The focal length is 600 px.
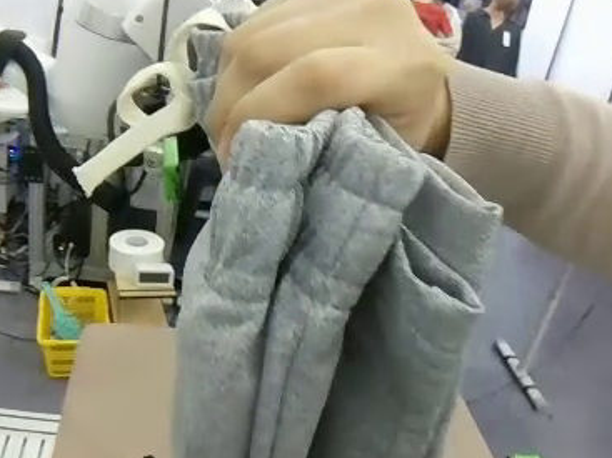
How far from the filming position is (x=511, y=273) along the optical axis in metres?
3.621

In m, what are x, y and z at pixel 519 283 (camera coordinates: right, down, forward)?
(1.291, 0.317, 3.511)

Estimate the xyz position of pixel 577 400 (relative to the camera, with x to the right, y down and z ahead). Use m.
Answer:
(1.232, 0.759, 2.476)

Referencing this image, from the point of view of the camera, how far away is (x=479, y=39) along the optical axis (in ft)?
13.827

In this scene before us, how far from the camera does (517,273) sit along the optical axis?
364.3 cm

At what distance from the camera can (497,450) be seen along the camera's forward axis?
2.080 meters

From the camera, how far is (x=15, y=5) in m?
2.214

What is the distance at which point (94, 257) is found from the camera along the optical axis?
7.637ft

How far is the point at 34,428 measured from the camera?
853mm

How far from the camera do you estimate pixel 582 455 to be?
2.118 metres

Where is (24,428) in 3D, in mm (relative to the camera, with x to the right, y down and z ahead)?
(-450, 302, 849)

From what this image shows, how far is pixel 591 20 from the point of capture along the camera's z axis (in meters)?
5.204
